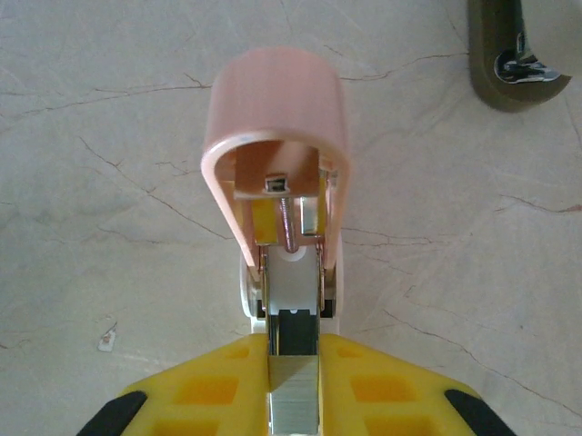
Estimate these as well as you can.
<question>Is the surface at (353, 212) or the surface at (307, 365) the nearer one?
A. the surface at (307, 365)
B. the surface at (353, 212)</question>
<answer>A</answer>
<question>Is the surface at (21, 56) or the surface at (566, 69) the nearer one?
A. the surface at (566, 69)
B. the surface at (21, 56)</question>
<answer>A</answer>
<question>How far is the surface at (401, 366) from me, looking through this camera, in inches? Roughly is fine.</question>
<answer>3 inches</answer>
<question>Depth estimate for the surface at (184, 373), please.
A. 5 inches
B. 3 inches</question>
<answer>B</answer>
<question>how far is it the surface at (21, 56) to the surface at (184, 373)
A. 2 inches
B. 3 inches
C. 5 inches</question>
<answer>C</answer>
